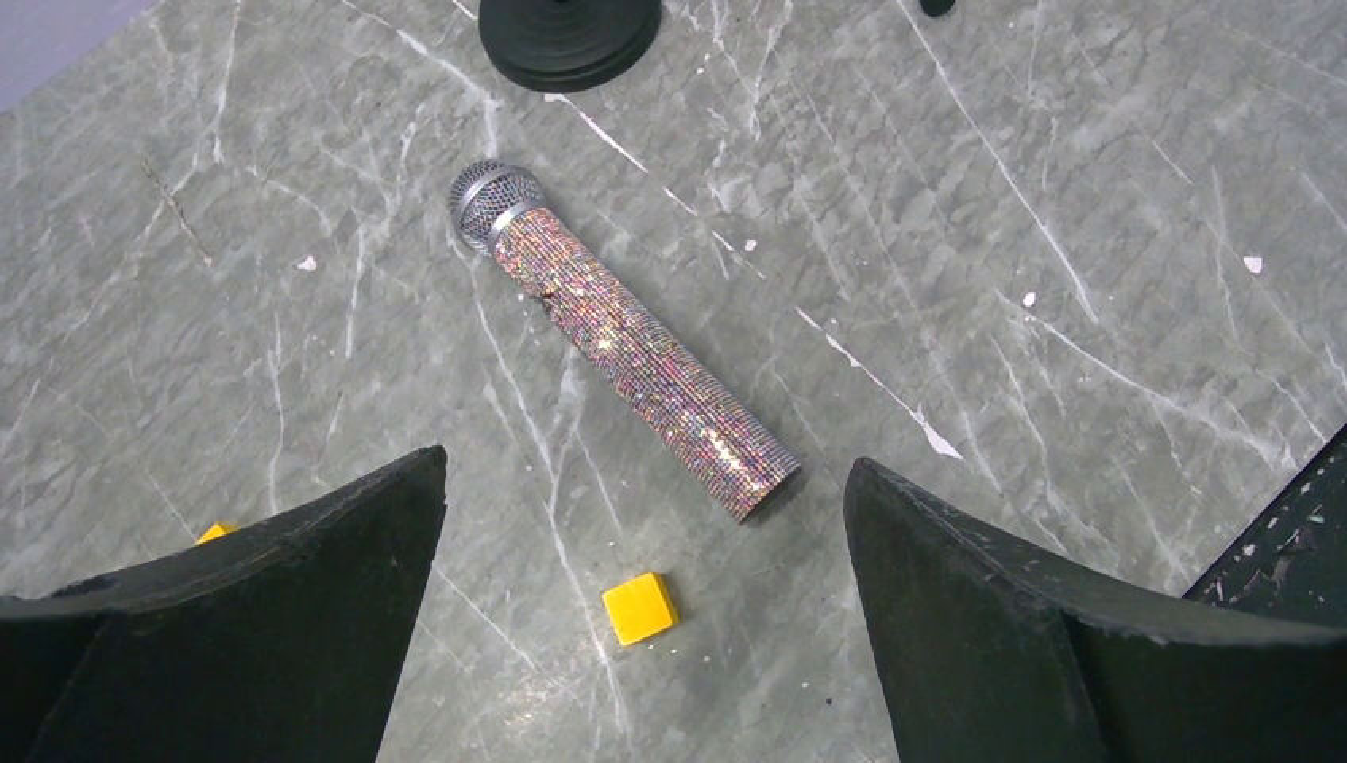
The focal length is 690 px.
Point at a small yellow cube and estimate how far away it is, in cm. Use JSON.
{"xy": [637, 603], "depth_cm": 29.6}
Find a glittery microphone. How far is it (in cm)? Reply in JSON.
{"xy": [736, 460], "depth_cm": 29.8}
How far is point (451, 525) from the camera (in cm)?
34.3
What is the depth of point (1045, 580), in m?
0.082
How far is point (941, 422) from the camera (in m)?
0.327
